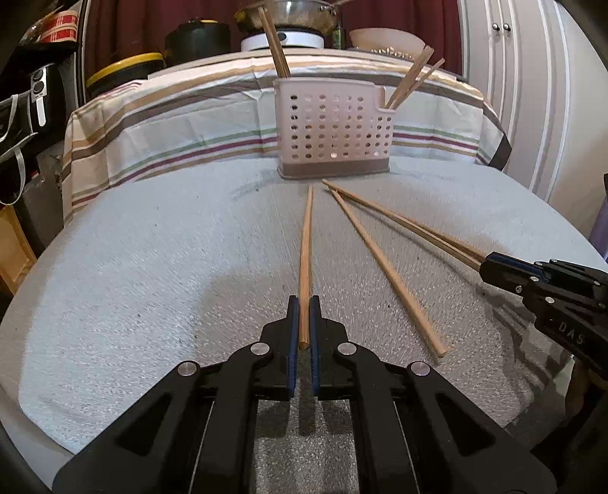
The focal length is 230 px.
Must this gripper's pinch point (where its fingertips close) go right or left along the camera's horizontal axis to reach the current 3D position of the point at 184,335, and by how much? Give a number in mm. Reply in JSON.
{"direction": "left", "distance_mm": 78}

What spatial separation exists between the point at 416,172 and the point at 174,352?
420mm

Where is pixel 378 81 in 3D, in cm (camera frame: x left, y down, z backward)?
(-17.0, -37.5, -41.9)

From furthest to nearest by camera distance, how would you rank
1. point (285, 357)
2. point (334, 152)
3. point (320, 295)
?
point (334, 152) → point (320, 295) → point (285, 357)

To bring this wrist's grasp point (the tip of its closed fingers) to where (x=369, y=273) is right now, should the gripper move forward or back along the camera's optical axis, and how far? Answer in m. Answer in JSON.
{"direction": "forward", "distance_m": 0.045}

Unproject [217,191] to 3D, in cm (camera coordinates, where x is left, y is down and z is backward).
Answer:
(11.9, -7.5, -30.3)

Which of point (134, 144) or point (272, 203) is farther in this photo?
point (134, 144)

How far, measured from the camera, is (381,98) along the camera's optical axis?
0.315m

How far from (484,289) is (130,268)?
0.321 m

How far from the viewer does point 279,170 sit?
0.353 metres

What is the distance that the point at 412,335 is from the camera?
0.427 feet

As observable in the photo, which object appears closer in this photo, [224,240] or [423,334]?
[423,334]

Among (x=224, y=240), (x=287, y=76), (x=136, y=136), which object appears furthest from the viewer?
(x=136, y=136)

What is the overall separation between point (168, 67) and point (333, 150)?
2.062ft

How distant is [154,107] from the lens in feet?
1.278

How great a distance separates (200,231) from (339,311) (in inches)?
6.32

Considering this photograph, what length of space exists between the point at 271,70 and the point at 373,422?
0.549 meters

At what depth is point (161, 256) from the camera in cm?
19.3

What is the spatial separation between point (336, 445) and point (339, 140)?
0.339m

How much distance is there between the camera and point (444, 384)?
0.052 meters

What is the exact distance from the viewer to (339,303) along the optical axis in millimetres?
153

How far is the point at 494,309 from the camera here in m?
0.135

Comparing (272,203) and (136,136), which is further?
(136,136)

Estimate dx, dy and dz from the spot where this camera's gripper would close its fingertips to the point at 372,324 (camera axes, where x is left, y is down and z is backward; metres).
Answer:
(-0.044, 0.016, -0.009)

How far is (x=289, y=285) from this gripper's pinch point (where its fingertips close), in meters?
0.039

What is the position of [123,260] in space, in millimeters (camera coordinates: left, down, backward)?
(185, 16, -187)

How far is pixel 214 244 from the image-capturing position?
0.681ft
